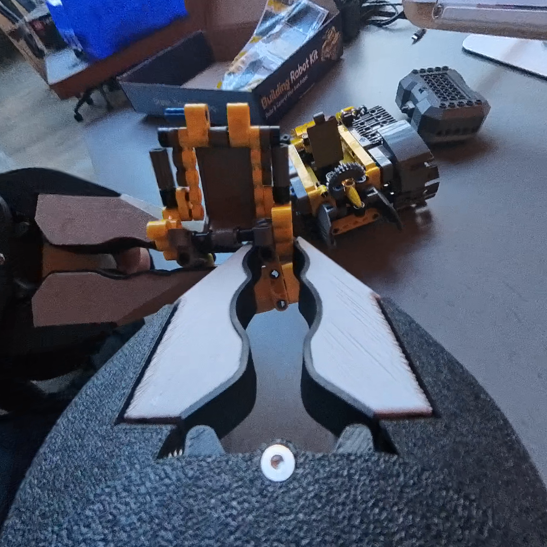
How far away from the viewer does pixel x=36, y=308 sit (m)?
0.148

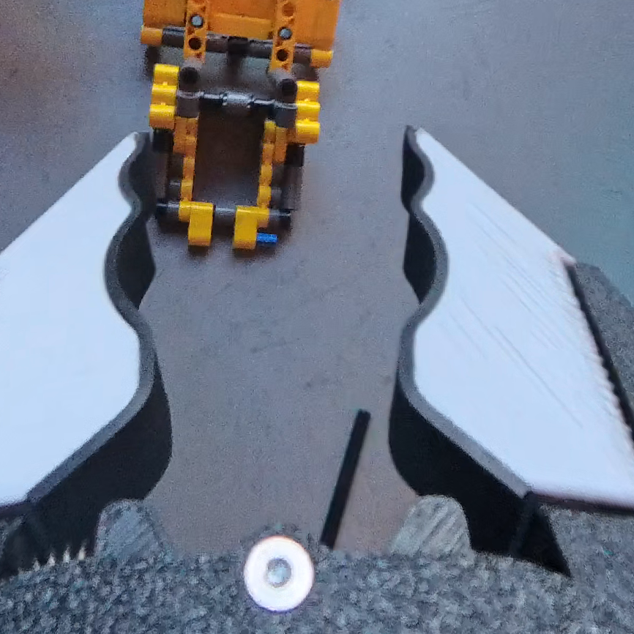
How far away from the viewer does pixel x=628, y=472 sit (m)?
0.071

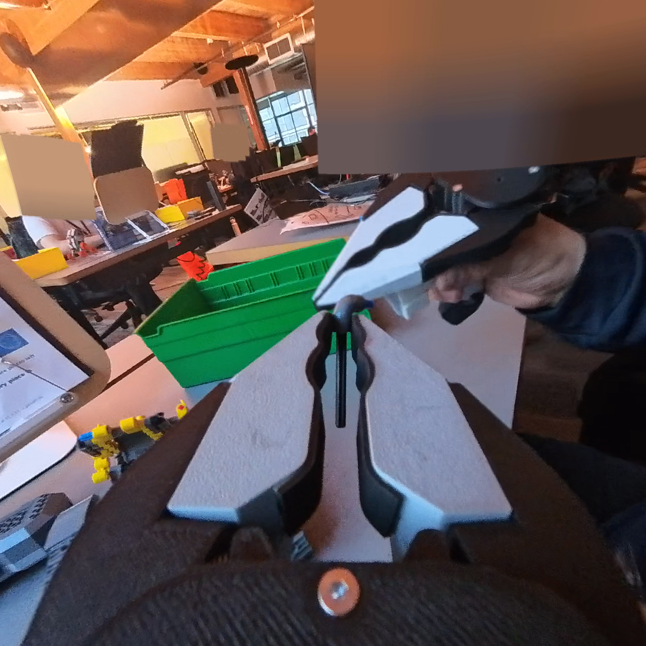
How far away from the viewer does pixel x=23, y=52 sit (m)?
5.303

